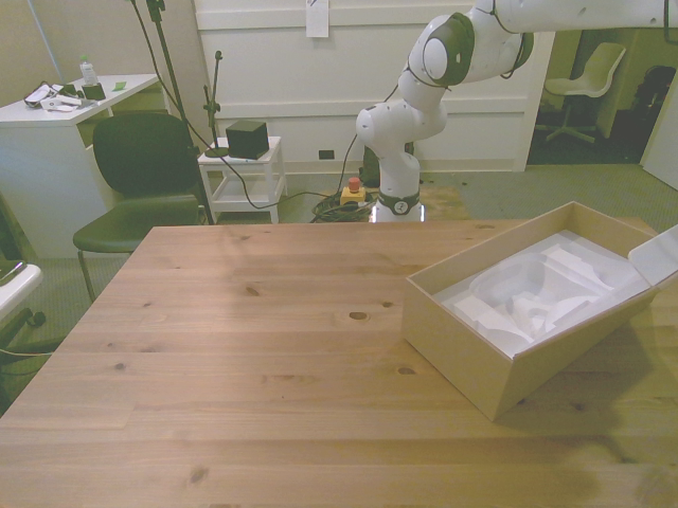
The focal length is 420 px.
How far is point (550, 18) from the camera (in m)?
0.609
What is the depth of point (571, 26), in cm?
62.0
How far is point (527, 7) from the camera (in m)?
0.620
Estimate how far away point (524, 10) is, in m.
0.626
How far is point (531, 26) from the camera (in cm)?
64.9
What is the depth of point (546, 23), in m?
0.624
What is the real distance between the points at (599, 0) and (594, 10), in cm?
1.2
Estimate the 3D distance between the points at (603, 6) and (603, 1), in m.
0.007
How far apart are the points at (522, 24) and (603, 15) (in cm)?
10.9
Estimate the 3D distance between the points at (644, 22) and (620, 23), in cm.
2.9
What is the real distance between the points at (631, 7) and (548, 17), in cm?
10.7
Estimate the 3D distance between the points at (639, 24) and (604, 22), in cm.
4.5
